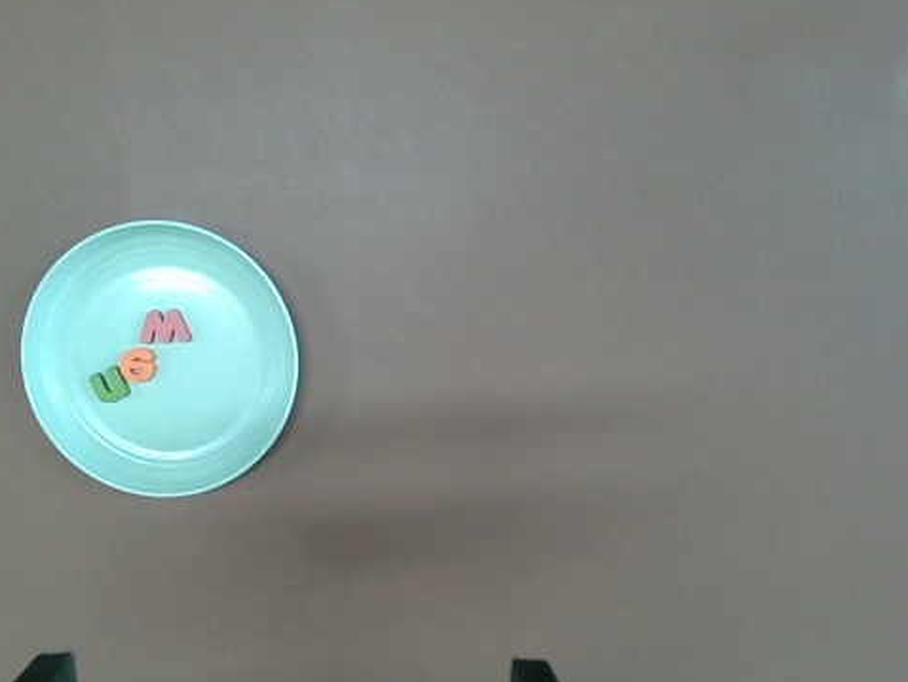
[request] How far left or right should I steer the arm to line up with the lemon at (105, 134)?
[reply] I can't see the lemon here.
